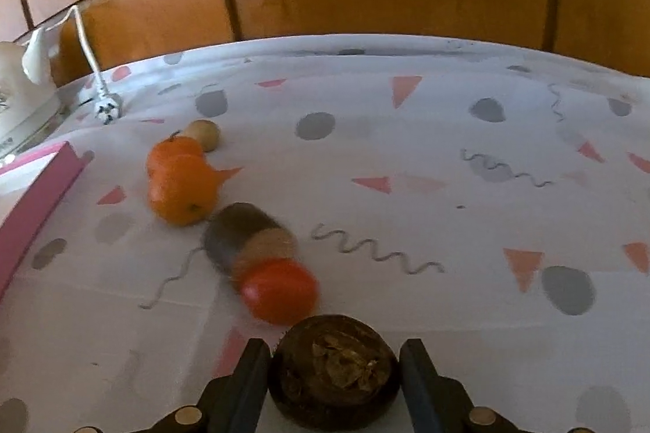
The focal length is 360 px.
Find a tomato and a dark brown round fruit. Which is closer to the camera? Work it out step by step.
Tomato: pixel (278, 290), depth ≈ 13.6 cm
Dark brown round fruit: pixel (333, 374), depth ≈ 10.3 cm
Comparison: 10.3 < 13.6
Closer: dark brown round fruit
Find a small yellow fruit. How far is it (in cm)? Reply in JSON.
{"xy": [203, 130], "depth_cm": 23.9}
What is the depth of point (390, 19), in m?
0.348
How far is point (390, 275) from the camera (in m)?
0.163
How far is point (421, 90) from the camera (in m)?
0.256
